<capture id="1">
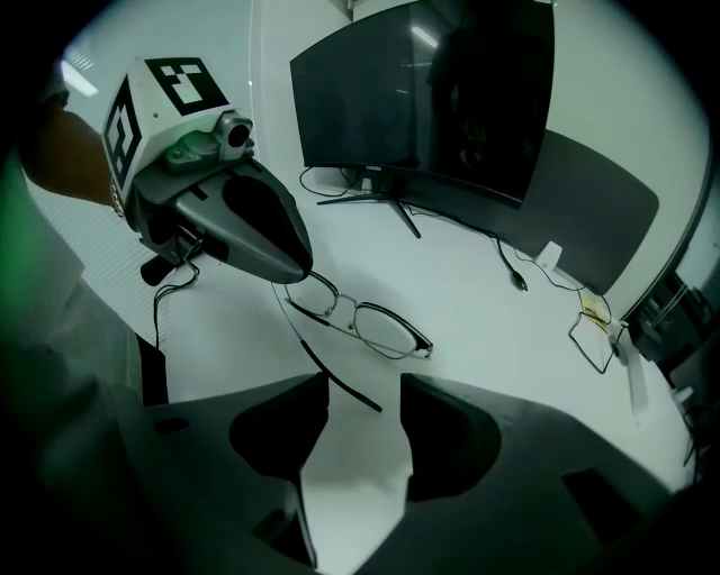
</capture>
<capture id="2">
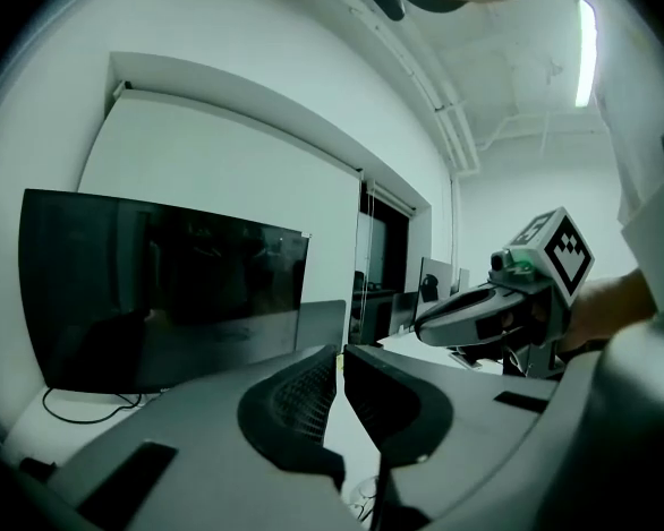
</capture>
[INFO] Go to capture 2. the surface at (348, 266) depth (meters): 1.032
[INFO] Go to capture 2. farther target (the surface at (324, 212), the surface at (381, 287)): surface at (381, 287)
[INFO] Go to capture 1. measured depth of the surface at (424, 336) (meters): 0.169
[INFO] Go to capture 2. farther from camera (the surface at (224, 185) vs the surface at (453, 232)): surface at (453, 232)
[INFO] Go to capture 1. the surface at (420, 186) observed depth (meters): 0.412
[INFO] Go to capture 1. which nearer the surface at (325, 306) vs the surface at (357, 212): surface at (325, 306)
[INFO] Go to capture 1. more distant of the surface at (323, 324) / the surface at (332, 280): surface at (332, 280)
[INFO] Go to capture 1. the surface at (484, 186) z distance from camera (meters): 0.234
